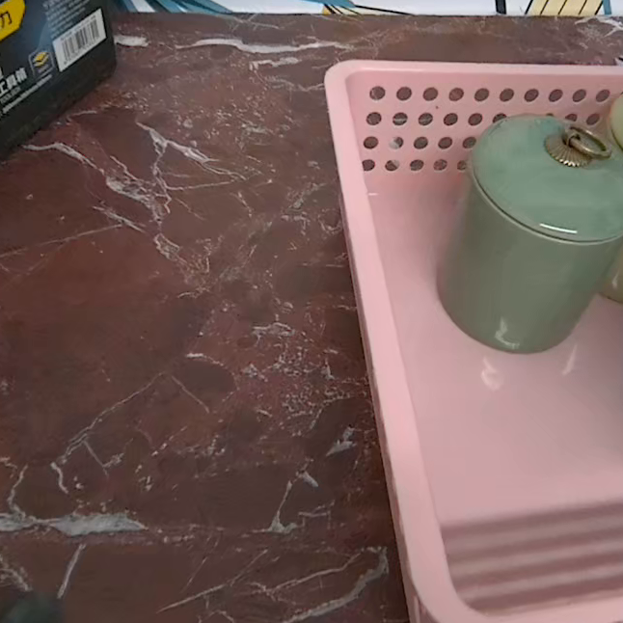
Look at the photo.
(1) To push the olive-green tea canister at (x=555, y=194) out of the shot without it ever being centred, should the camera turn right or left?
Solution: left
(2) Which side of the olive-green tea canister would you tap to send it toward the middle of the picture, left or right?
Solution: right
